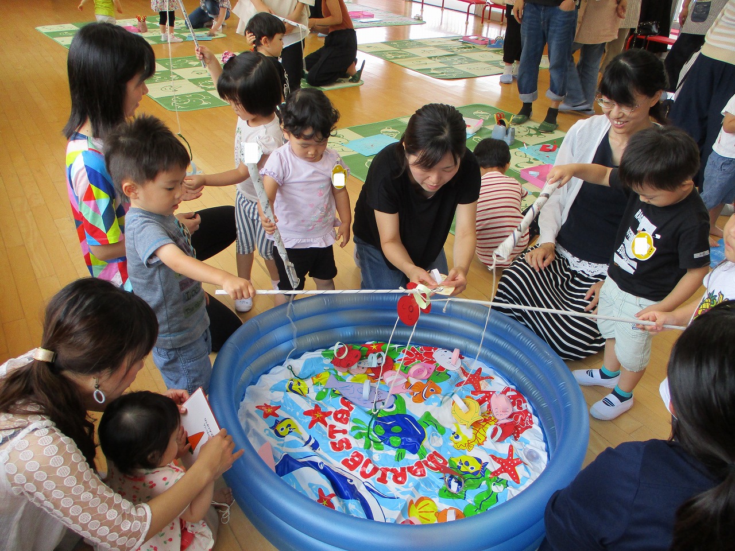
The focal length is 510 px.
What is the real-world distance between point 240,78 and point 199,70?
3763 mm

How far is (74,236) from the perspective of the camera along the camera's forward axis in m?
2.52

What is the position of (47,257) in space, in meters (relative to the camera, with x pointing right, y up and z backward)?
(-1.48, 0.08, -2.38)

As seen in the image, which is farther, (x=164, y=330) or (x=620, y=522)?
(x=164, y=330)

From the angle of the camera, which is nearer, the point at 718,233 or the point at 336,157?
the point at 336,157

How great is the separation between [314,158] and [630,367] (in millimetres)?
1243

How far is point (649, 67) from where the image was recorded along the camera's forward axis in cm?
172

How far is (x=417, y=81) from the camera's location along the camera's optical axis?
4.97 metres

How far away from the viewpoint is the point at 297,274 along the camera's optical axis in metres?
1.97

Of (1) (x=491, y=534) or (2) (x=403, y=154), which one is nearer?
(1) (x=491, y=534)

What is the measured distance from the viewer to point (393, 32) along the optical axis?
21.8ft

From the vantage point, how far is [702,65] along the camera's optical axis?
8.07 feet

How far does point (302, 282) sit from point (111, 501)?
1.16 m

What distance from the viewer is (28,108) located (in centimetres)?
397

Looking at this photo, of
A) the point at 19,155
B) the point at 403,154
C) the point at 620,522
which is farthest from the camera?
the point at 19,155

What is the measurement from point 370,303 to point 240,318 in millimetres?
589

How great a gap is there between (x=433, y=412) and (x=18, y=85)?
4649 millimetres

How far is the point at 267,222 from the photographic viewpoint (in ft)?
5.16

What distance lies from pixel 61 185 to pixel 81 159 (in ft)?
6.41

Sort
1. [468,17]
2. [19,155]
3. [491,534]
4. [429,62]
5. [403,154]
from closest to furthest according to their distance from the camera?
[491,534] < [403,154] < [19,155] < [429,62] < [468,17]

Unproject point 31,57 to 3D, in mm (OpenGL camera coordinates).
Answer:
(-3298, 2138, -5043)

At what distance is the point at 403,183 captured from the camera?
1.73 m

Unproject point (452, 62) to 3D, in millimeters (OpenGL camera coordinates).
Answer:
(914, 2296, -5547)
